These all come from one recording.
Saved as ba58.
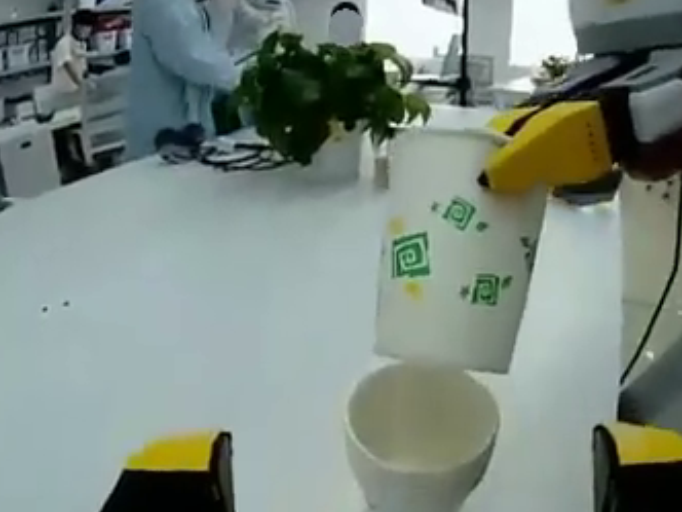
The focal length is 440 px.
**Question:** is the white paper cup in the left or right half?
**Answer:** right

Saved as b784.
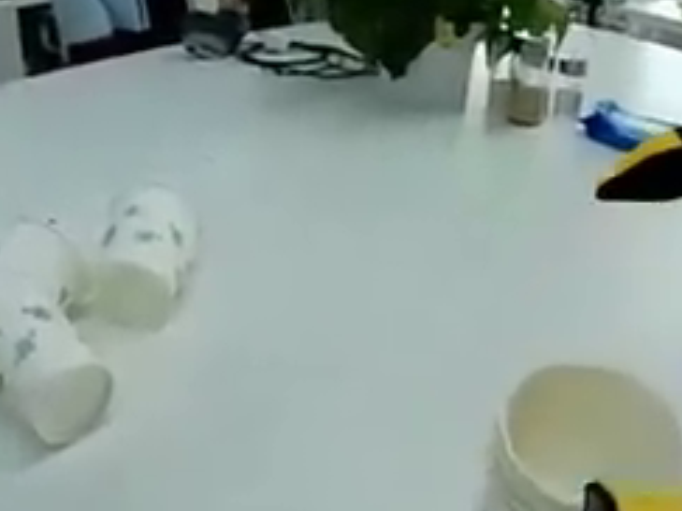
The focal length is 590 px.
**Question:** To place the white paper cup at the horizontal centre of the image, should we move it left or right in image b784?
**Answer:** right

